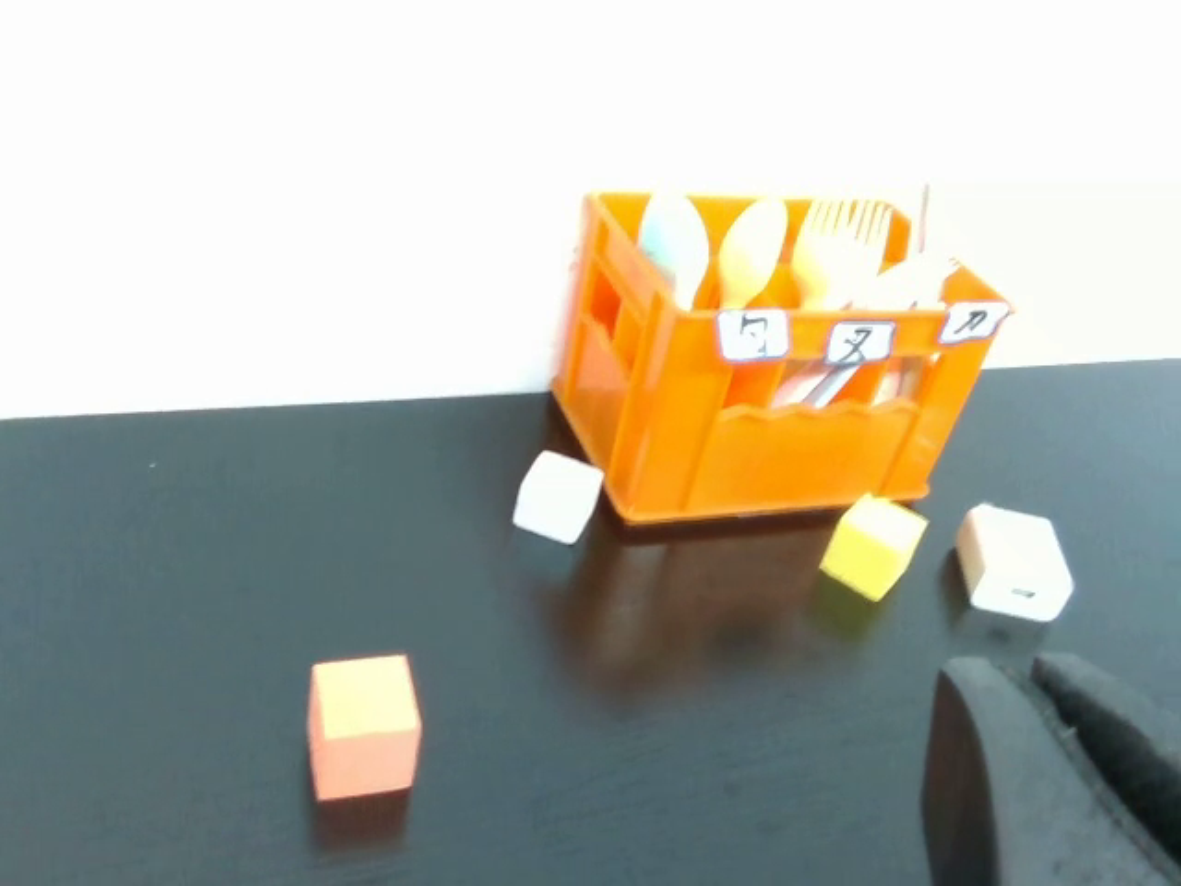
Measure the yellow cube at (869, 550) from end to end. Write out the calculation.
Real size ~ 5.1 cm
Edge pixels: (851, 587), (893, 503)
Size in pixels = sqrt((893 - 851)**2 + (587 - 503)**2) = 94 px
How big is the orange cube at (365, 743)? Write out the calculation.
Real size ~ 5.2 cm
Edge pixels: (356, 659), (371, 793)
Size in pixels = sqrt((371 - 356)**2 + (793 - 659)**2) = 135 px
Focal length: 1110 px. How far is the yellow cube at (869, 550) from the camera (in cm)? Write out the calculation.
Distance from the camera = focal length * real size / size in pixels = 1110 * 5.1 / 94 = 60.2 cm
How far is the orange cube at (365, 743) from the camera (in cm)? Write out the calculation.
Distance from the camera = focal length * real size / size in pixels = 1110 * 5.2 / 135 = 42.8 cm
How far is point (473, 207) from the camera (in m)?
0.612
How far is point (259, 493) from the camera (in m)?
0.575
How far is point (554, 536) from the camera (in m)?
0.590
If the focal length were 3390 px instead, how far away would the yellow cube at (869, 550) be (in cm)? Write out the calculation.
Distance from the camera = focal length * real size / size in pixels = 3390 * 5.1 / 94 = 183.9 cm
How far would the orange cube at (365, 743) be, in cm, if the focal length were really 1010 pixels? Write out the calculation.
Distance from the camera = focal length * real size / size in pixels = 1010 * 5.2 / 135 = 38.9 cm
